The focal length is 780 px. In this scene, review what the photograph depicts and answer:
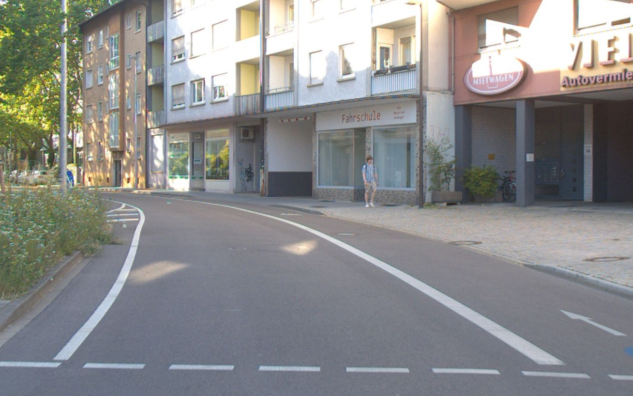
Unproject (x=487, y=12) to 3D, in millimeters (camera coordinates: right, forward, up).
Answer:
(6179, 27907, 6368)

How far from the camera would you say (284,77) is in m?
39.7

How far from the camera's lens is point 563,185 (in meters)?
30.0

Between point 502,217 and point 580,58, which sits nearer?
point 502,217

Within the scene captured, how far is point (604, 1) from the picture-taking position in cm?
2369

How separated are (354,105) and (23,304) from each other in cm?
2486

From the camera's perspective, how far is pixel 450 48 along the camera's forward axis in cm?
2947

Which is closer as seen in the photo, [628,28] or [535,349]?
[535,349]

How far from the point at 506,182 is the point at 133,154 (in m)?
34.1

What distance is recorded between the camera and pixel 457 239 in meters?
18.4

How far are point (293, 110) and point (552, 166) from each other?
1357cm

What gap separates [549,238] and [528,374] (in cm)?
1155

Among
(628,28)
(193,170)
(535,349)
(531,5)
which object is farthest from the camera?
(193,170)

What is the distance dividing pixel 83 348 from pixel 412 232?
1360cm

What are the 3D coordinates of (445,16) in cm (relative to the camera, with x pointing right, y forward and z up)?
(488, 2927, 653)

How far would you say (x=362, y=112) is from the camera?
32151mm

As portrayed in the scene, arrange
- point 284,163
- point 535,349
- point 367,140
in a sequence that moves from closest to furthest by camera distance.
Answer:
point 535,349 → point 367,140 → point 284,163

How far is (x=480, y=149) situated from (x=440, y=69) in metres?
3.44

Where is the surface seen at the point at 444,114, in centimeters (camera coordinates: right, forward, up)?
(481, 2911, 298)

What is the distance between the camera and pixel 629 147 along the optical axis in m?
29.4

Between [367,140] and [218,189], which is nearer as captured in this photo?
[367,140]

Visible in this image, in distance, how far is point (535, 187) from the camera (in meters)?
31.3

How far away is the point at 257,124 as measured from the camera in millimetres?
42651
